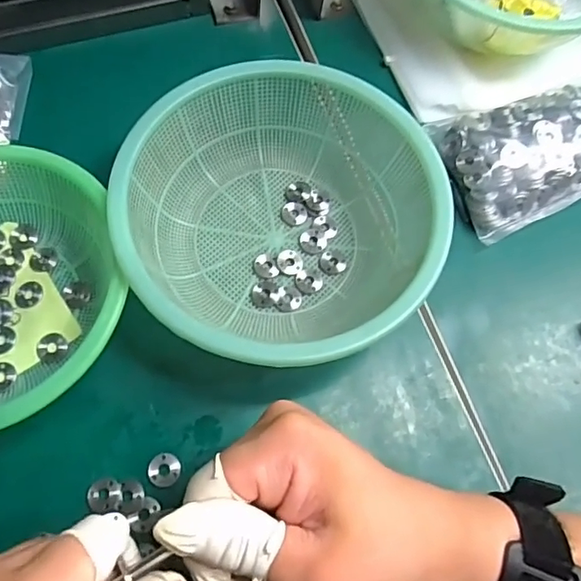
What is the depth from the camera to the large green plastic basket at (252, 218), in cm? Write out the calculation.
Opposite edges: (106, 218), (454, 218)
True span parallel to the image plane ≈ 21.2 cm
Span in the image = 454 − 106 = 348 px
Focal length ≈ 530 px
Depth = focal length × true span ÷ span in the image = 530 × 21.2 ÷ 348 = 32.3 cm
